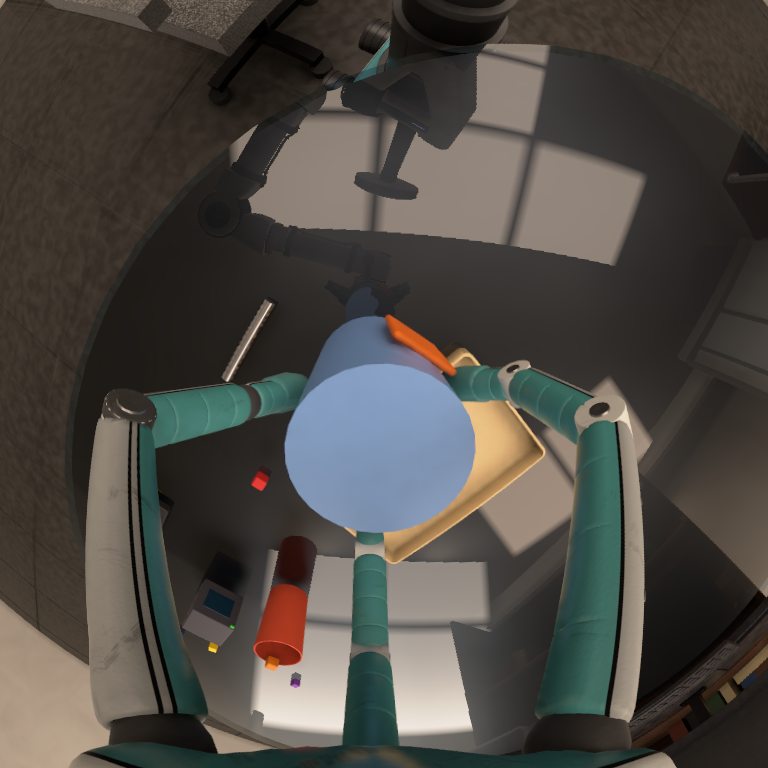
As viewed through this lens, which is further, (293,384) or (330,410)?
(293,384)

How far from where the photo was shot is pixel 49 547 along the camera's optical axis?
4.504ft

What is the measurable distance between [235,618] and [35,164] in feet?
5.392

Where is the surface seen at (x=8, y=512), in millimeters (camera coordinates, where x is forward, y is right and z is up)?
(1307, -2069, -708)

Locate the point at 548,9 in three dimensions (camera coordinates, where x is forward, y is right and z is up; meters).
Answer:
(0.776, 0.562, 1.279)

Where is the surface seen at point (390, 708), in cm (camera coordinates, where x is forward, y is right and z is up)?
(8.4, 0.2, -9.5)

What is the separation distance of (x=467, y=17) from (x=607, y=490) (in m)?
0.498

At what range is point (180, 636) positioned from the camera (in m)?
0.044

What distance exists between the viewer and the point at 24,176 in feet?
2.789

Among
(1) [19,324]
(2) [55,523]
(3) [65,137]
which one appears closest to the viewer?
(3) [65,137]

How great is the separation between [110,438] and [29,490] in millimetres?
2119

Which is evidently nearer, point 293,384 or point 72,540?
point 293,384

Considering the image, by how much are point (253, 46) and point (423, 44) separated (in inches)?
30.53

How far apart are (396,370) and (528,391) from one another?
43mm

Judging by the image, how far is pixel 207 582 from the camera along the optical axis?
449 millimetres

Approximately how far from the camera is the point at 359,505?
0.130 metres

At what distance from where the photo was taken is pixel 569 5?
76.2 cm

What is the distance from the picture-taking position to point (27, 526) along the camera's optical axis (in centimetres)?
133.2

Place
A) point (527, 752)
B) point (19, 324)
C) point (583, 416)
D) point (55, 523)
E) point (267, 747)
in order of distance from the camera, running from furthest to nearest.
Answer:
point (267, 747)
point (55, 523)
point (19, 324)
point (583, 416)
point (527, 752)

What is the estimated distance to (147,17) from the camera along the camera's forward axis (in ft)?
1.010

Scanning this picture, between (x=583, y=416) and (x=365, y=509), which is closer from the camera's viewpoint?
(x=583, y=416)

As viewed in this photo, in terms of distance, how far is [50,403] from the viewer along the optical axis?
3.720ft

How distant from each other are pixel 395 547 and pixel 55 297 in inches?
56.40
